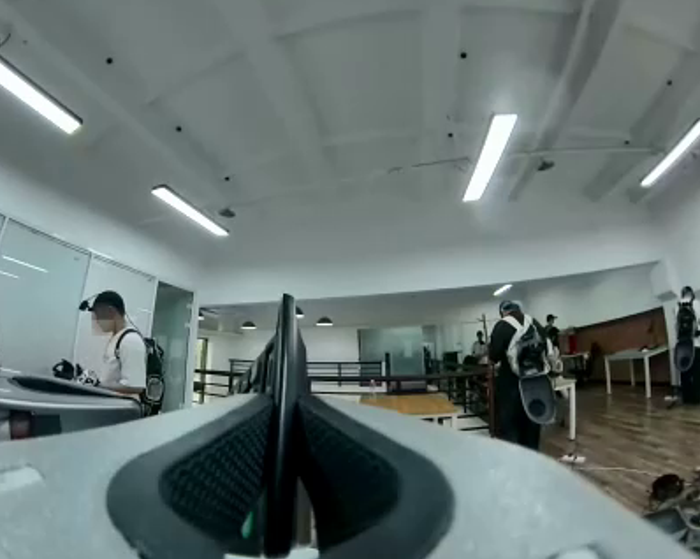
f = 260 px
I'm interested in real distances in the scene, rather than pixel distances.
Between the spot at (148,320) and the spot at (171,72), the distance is 3.1 m.
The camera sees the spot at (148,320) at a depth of 3.0 m.
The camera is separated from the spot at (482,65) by 2.0 m.
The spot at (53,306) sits 1.6 m from the camera.
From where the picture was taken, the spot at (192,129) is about 2.3 m away.
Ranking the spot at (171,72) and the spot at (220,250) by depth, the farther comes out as the spot at (220,250).
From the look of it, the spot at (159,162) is 2.5 m from the camera.
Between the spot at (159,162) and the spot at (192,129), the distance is 0.7 m.
